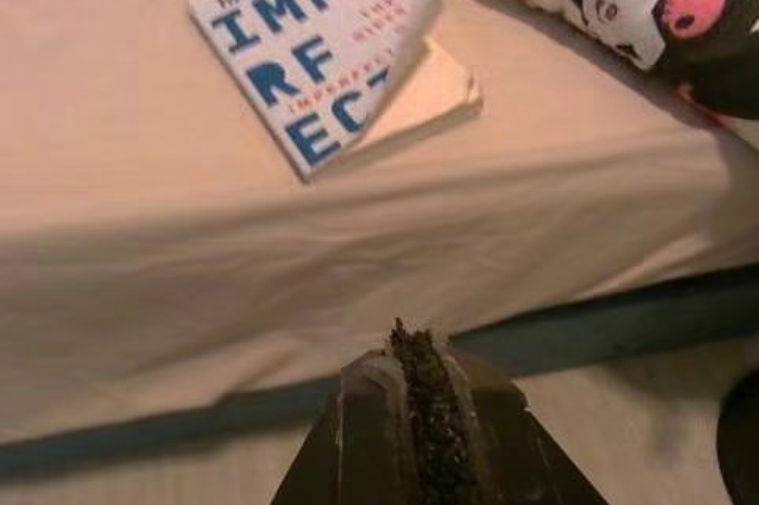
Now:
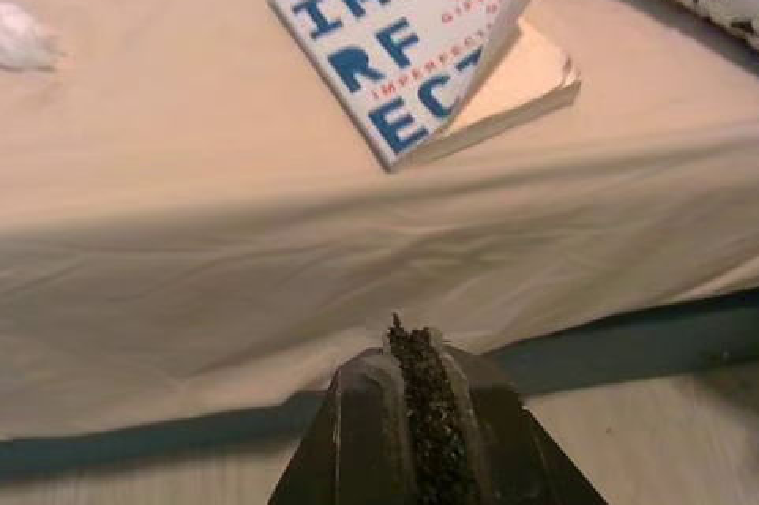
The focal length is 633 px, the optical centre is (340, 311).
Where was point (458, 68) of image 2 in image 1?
[369, 84]
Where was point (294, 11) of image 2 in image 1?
[213, 25]
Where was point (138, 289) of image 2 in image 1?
[62, 298]
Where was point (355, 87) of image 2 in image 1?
[272, 101]
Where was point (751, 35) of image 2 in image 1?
[634, 57]
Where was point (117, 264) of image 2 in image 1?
[40, 274]
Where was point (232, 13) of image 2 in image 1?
[153, 25]
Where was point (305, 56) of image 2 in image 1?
[224, 69]
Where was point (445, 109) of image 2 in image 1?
[357, 124]
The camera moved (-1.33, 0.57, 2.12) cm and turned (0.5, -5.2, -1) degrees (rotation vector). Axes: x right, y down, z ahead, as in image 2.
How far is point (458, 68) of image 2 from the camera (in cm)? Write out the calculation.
Same point in image 1: (369, 84)
Lens distortion: small
Without the rotation = (369, 84) rotated by (-0.5, 5.2, 1) degrees = (431, 89)
Shift in x = 431 - 458 = -27 px
Pixels from centre = 431 - 340 = 91 px
Depth = (focal length × move right - pixels from centre × move ahead) / shift = (633 × (-1.33) - 91 × 2.12) / (-27) = (-841.89 - 192.92) / (-27) = -1034.81 / (-27) = 38.3 cm
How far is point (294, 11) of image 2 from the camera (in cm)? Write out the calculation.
Same point in image 1: (213, 25)
Lens distortion: small
Without the rotation = (213, 25) rotated by (-0.5, 5.2, 1) degrees = (277, 34)
Shift in y = 34 - 11 = 23 px
Pixels from centre = 34 - 311 = -277 px
Depth = (focal length × move down - pixels from centre × move ahead) / shift = (633 × 0.57 - (-277) × 2.12) / 23 = (360.81 - (-587.24)) / 23 = 948.05 / 23 = 41.2 cm
